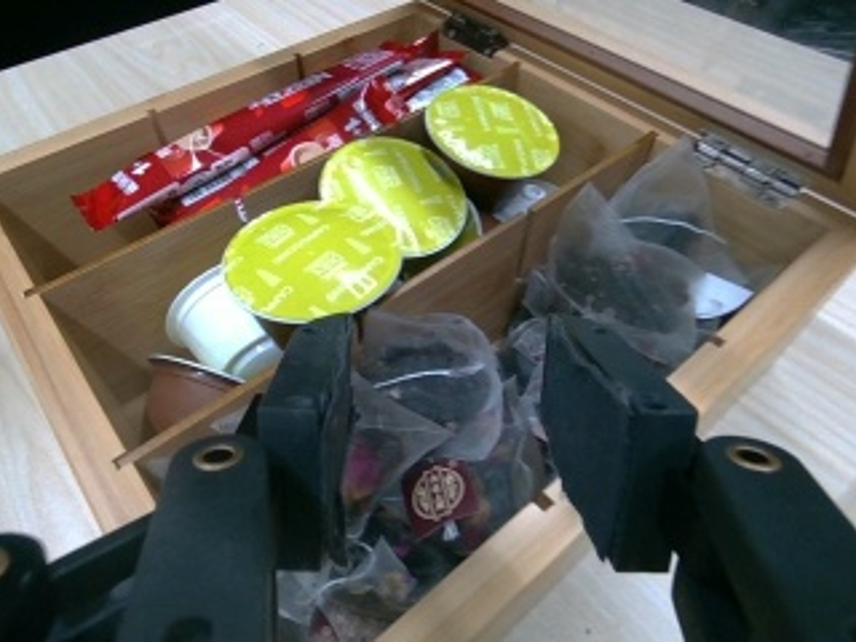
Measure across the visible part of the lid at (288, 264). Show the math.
True span ≈ 5.1 cm
Opposite edges: (225, 279), (397, 241)
Span in pixels = √((397 − 225)² + (279 − 241)²) = 176 px
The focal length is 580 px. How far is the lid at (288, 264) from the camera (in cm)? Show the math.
Depth = focal length × true span / span in pixels = 580 × 5.1 / 176 = 16.8 cm
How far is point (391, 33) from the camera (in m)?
0.282
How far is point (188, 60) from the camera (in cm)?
40.9
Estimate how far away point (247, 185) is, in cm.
21.1
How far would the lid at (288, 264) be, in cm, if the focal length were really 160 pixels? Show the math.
Depth = focal length × true span / span in pixels = 160 × 5.1 / 176 = 4.6 cm
